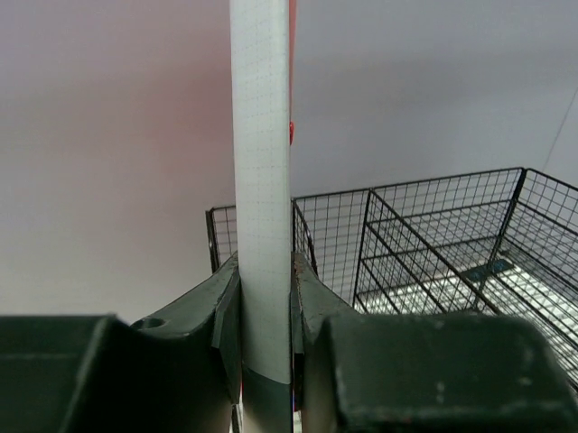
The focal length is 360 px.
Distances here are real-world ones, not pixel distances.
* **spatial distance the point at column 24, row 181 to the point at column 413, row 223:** 0.507 meters.
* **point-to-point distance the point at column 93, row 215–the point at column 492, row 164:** 0.590 meters.
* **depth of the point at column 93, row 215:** 0.371 meters.
